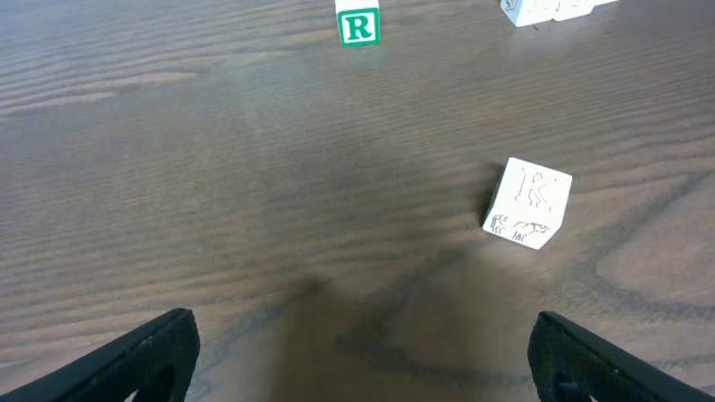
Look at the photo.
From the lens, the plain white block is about 17 cm away.
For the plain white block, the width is 3 cm.
